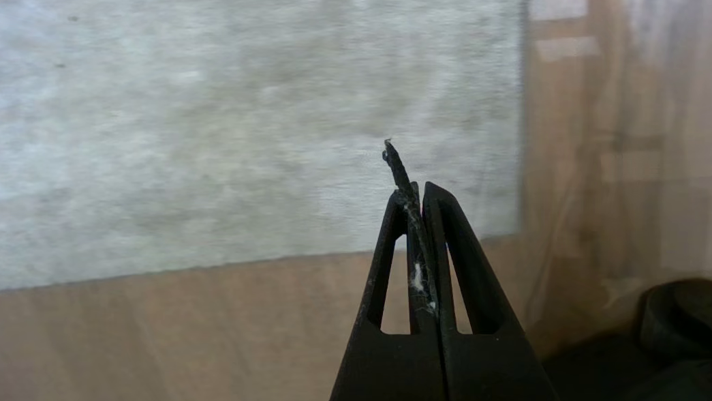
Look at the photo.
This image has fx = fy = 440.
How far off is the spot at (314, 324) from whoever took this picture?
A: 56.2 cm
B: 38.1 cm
A
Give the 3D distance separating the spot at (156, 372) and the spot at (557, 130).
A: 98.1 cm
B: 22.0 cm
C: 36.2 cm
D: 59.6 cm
D
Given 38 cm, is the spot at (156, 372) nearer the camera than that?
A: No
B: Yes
A
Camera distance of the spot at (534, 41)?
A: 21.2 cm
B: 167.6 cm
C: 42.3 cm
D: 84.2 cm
C
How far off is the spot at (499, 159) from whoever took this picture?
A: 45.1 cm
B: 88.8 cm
A
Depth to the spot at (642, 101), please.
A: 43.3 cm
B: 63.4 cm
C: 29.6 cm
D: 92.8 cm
A
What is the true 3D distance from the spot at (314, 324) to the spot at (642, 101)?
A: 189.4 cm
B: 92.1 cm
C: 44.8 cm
C
